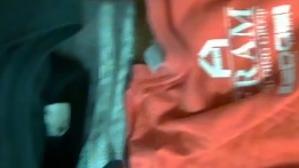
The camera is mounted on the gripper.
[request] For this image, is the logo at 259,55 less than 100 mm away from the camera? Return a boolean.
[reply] false
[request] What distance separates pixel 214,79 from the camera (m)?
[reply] 0.37 m
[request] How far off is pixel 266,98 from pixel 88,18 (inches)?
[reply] 7 in
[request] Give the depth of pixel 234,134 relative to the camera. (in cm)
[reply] 36 cm
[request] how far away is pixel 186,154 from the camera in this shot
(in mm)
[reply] 379 mm
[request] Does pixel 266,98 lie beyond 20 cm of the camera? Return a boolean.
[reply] true
